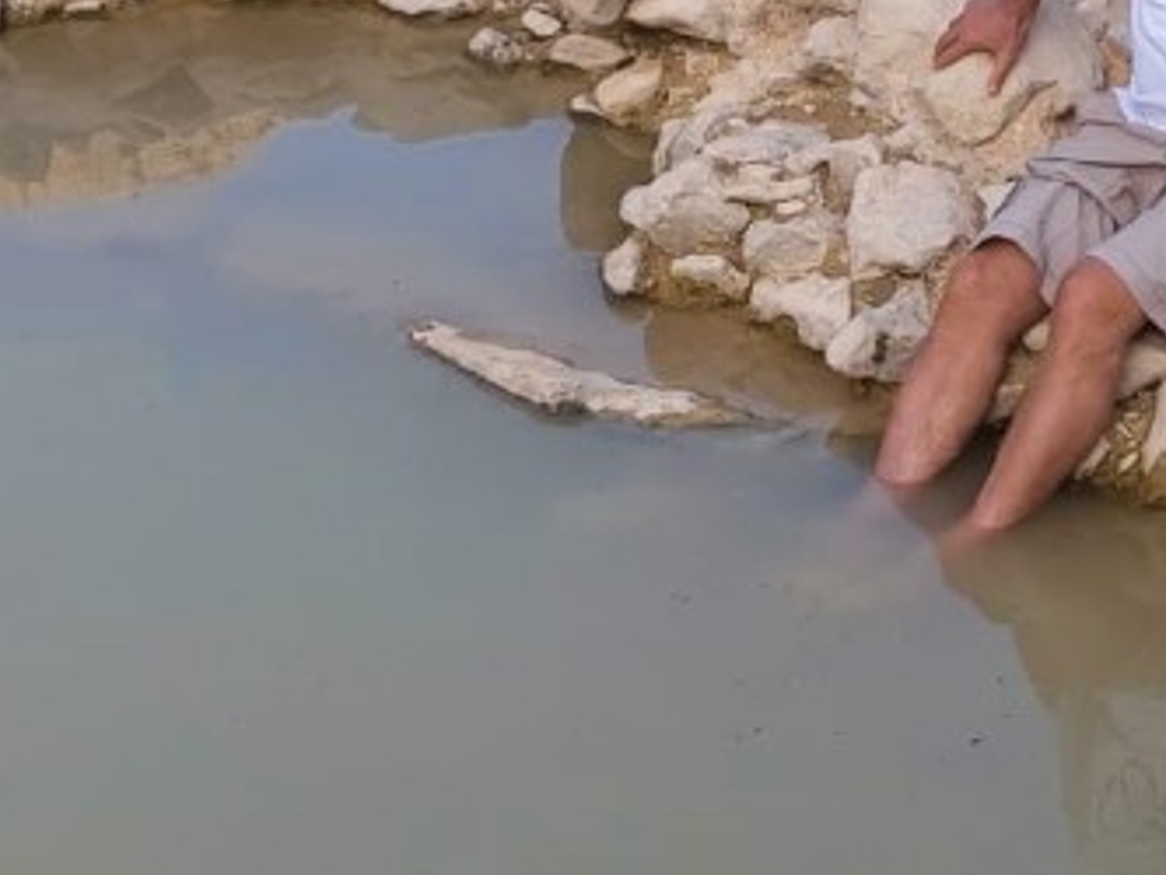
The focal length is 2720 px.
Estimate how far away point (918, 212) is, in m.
4.625
